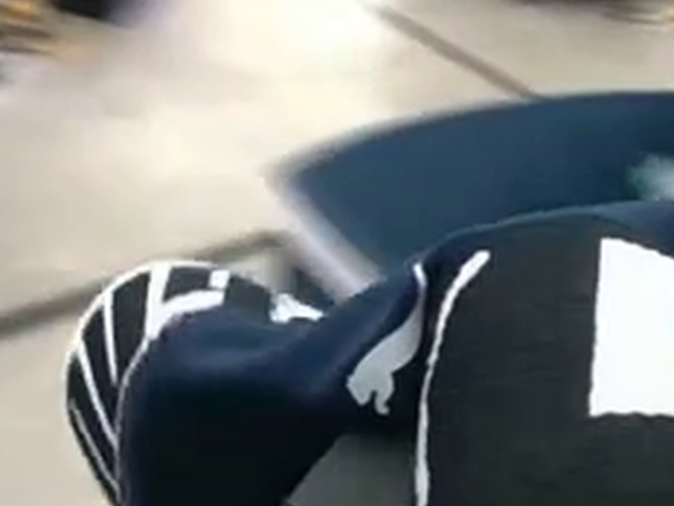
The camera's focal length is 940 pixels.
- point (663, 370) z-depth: 0.1 meters
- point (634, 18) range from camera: 4.3 meters
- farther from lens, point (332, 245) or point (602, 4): point (602, 4)
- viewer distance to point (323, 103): 3.2 meters
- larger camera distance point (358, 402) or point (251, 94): point (251, 94)
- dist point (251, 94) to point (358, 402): 3.1 meters
